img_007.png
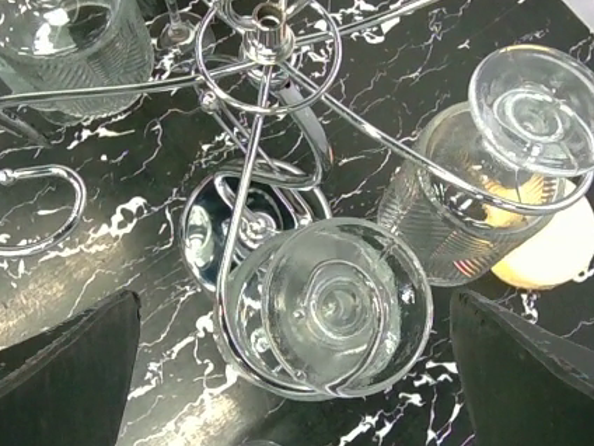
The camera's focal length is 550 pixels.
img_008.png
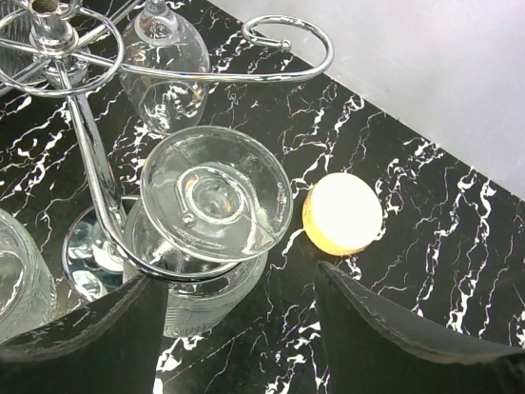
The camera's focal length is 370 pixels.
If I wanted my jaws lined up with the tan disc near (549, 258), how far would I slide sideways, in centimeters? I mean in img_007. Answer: right: 23.0
